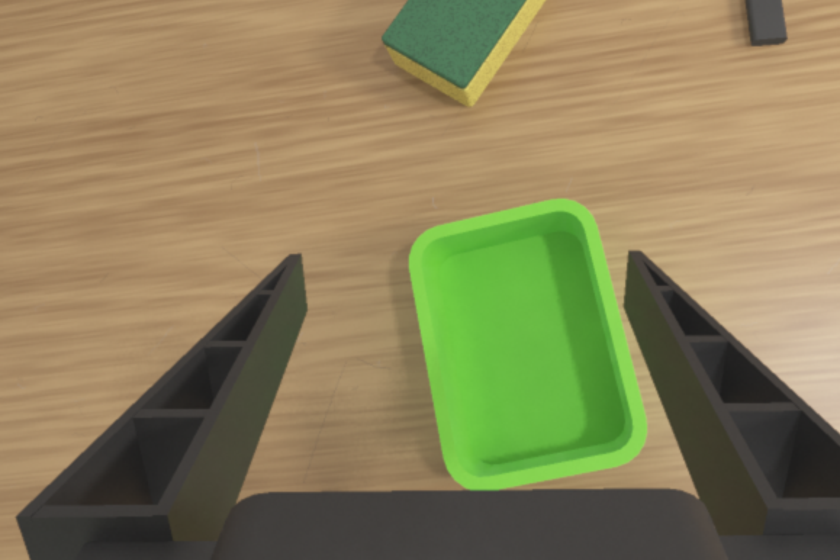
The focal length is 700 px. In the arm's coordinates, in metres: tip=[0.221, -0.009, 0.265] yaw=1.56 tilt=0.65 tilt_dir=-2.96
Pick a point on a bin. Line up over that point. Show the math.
Bin: pixel (525, 347)
Spot straight below the gripper: (519, 331)
Gap right in the picture ≈ 0.003 m
Gap up in the picture ≈ -0.008 m
Picture right, in the arm's axes = (cos(yaw), sin(yaw)) = (cos(1.56), sin(1.56)) = (0.011, 1.000)
Picture up, in the arm's axes = (-sin(yaw), cos(yaw)) = (-1.000, 0.011)
Move = gap right * picture right + gap up * picture up = 0.003 * (0.011, 1.000) + (-0.008) * (-1.000, 0.011) = (0.008, 0.003) m
New position = tip + move = (0.221, -0.009) + (0.008, 0.003) = (0.229, -0.006) m
Length of the move = sqrt(0.008^2 + 0.003^2) = 0.009 m
Lined up already (within 0.02 m)? 0.009 < 0.02, so yes
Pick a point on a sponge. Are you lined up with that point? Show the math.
Sponge: pixel (469, 10)
Spot straight below the gripper: (519, 331)
Gap right in the picture ≈ -0.022 m
Gap up in the picture ≈ 0.180 m
Picture right, in the arm's axes = (cos(yaw), sin(yaw)) = (cos(1.56), sin(1.56)) = (0.011, 1.000)
Picture up, in the arm's axes = (-sin(yaw), cos(yaw)) = (-1.000, 0.011)
Move = gap right * picture right + gap up * picture up = -0.022 * (0.011, 1.000) + 0.180 * (-1.000, 0.011) = (-0.180, -0.020) m
New position = tip + move = (0.221, -0.009) + (-0.180, -0.020) = (0.041, -0.029) m
Length of the move = sqrt((-0.180)^2 + (-0.020)^2) = 0.181 m
Lined up (within 0.02 m)? 0.181 >= 0.02, so no
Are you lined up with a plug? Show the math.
Plug: pixel (763, 7)
Spot straight below the gripper: (519, 331)
Gap right in the picture ≈ 0.145 m
Gap up in the picture ≈ 0.180 m
Picture right, in the arm's axes = (cos(yaw), sin(yaw)) = (cos(1.56), sin(1.56)) = (0.011, 1.000)
Picture up, in the arm's axes = (-sin(yaw), cos(yaw)) = (-1.000, 0.011)
Move = gap right * picture right + gap up * picture up = 0.145 * (0.011, 1.000) + 0.180 * (-1.000, 0.011) = (-0.178, 0.147) m
New position = tip + move = (0.221, -0.009) + (-0.178, 0.147) = (0.043, 0.138) m
Length of the move = sqrt((-0.178)^2 + 0.147^2) = 0.231 m
Lined up (within 0.02 m)? 0.231 >= 0.02, so no
